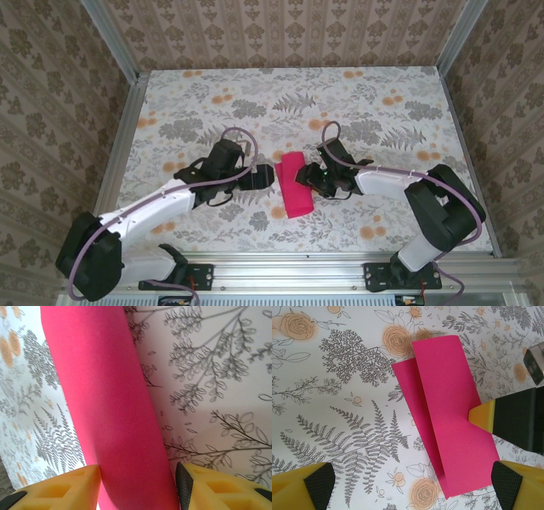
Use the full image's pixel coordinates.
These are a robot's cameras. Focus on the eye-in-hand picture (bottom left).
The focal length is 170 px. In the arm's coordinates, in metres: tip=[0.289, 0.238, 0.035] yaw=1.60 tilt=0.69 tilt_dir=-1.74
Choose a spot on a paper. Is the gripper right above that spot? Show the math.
Paper: pixel (111, 412)
Where the gripper would land: (139, 471)
Error right in the picture ≈ -0.004 m
Error up in the picture ≈ 0.038 m
Picture right, in the arm's axes = (cos(yaw), sin(yaw)) = (cos(1.60), sin(1.60)) = (-0.029, 1.000)
Picture up, in the arm's axes = (-sin(yaw), cos(yaw)) = (-1.000, -0.029)
Move = error right · picture right + error up · picture up = -0.004 · (-0.029, 1.000) + 0.038 · (-1.000, -0.029) = (-0.038, -0.005) m
Goal = tip + move = (0.289, 0.238) + (-0.038, -0.005) = (0.251, 0.233) m
Length of the move = √((-0.038)² + (-0.005)²) = 0.038 m
Lined up (within 0.02 m)? 0.038 ≥ 0.02, so no
